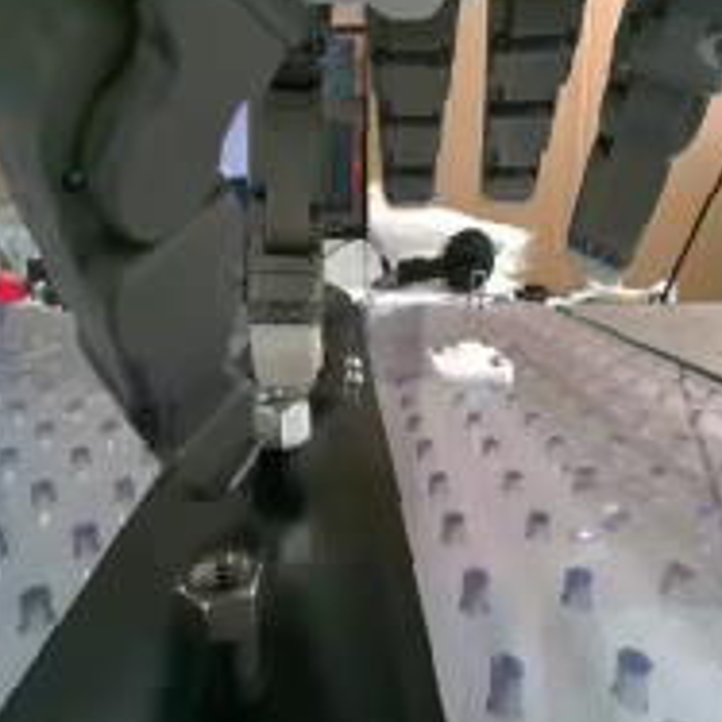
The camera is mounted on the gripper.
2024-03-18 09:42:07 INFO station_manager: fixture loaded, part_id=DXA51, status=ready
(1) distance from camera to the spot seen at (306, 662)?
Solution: 90 mm
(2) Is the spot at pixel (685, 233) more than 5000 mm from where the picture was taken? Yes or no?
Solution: No
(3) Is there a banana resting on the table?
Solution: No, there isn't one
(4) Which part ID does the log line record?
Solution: DXA51
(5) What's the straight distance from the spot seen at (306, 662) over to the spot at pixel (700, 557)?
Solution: 102 mm
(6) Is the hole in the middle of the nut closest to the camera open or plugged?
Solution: Open
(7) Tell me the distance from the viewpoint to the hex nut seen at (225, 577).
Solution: 86 mm
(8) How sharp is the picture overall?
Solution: Rather blurry and low-resolution
